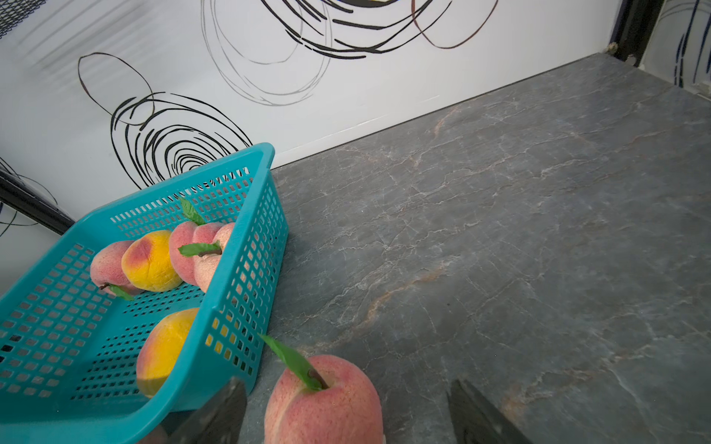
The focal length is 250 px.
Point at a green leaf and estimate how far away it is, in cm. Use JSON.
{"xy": [191, 213], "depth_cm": 31.2}
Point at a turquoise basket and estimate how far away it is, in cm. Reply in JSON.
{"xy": [72, 333], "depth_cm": 33.1}
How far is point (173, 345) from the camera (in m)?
0.189
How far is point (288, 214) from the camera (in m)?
0.376
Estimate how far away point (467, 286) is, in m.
0.213
